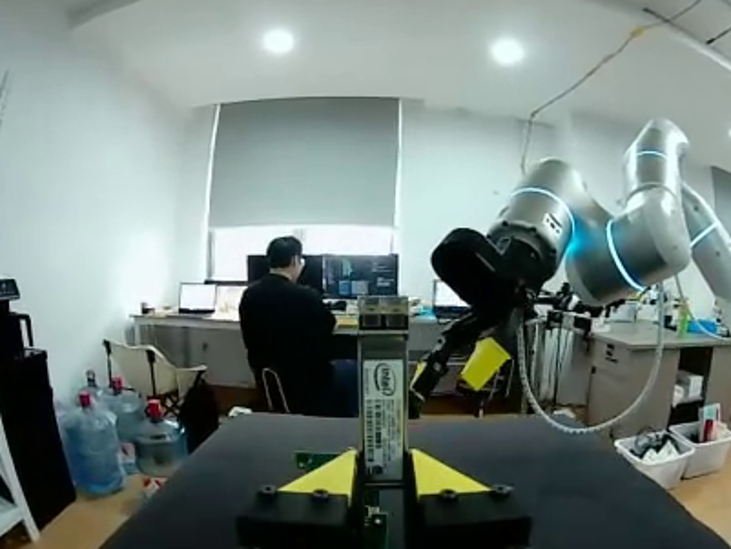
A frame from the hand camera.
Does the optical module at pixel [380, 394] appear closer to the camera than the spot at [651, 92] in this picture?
Yes
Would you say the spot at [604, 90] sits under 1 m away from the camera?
No
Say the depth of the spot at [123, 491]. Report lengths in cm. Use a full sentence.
The z-distance from the camera to the spot at [123, 491] is 134.1 cm.
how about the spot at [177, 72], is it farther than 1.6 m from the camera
Yes
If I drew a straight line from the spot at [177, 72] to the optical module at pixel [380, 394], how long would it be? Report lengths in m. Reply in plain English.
Straight-line distance, the spot at [177, 72] to the optical module at pixel [380, 394]: 3.152 m.
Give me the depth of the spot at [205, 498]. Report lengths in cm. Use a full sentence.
The spot at [205, 498] is at a depth of 39.1 cm.
